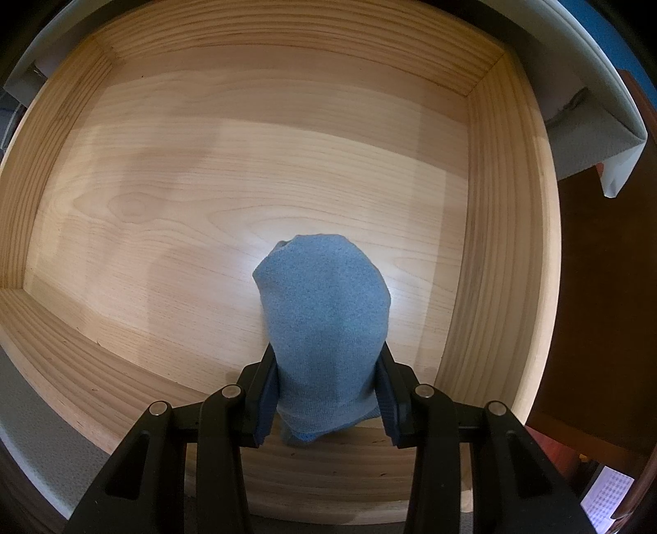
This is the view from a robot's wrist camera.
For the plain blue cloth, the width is 5 cm.
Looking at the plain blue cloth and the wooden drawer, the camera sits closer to the plain blue cloth.
